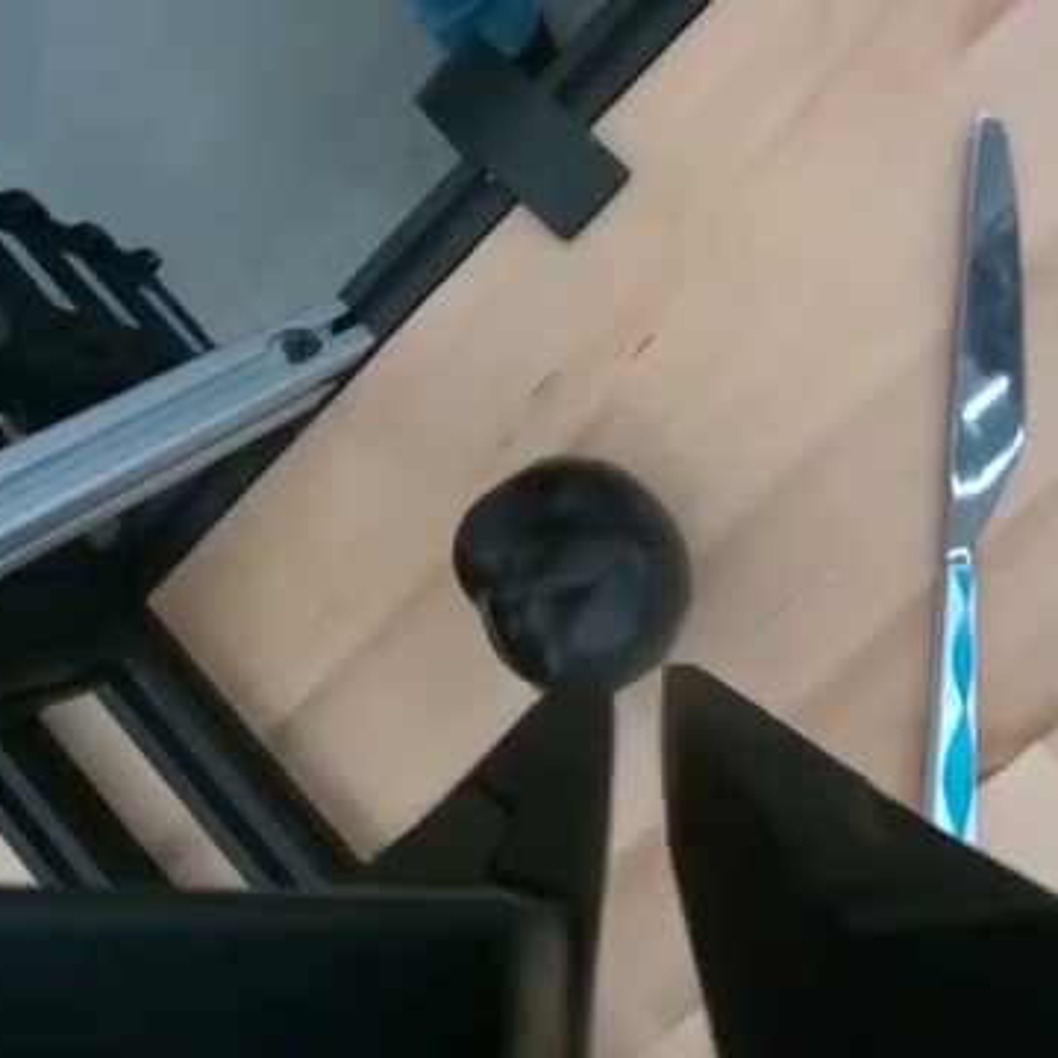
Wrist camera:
1. How wide is the near-black round fruit at (568, 574) from the gripper's point of view?
4.8 centimetres
2. Find the distance between the near-black round fruit at (568, 574) and the light-blue handle at (956, 695).
10.5 centimetres
3. Estimate the distance from the camera to the light-blue handle at (956, 695).
23.5 centimetres
